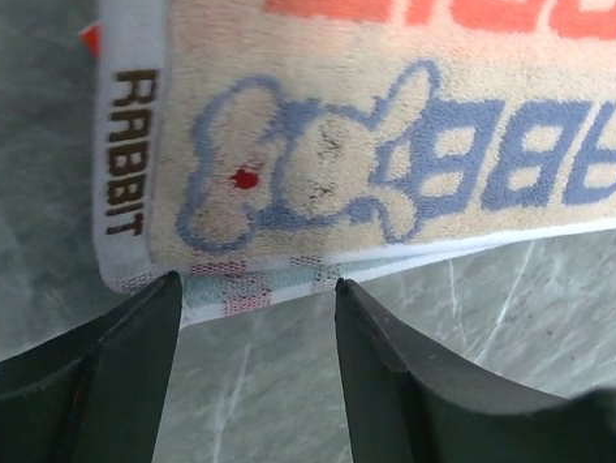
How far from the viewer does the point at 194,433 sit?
0.627 feet

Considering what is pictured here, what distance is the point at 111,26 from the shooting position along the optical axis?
4.25 inches

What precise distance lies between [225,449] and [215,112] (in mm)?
141

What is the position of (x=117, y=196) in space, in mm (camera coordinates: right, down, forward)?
(-49, -9, 128)

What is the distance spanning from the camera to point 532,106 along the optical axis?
0.168 m

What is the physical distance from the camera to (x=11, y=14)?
10.0 centimetres

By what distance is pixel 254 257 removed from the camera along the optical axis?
0.153 metres

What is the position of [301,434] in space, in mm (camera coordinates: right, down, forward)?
(-3, 89, 223)

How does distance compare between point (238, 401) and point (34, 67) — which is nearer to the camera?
point (34, 67)

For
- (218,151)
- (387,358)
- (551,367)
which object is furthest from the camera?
(551,367)

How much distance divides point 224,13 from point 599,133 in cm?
14.1

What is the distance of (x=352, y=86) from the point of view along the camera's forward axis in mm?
140

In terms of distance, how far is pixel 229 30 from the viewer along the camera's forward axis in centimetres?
11.9

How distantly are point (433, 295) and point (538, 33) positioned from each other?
10.4cm

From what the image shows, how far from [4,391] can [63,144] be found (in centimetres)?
7.2

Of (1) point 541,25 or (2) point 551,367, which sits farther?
(2) point 551,367

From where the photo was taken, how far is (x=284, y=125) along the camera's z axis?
0.450ft

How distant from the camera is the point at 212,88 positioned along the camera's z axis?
4.89 inches

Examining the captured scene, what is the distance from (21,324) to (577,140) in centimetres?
18.8

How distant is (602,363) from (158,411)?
29.9 cm

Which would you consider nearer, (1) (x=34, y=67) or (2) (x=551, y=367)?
(1) (x=34, y=67)

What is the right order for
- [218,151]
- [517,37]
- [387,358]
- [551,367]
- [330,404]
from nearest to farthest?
[387,358] → [218,151] → [517,37] → [330,404] → [551,367]

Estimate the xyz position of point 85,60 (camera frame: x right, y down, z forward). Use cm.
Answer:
(-5.0, -3.8, 11.0)
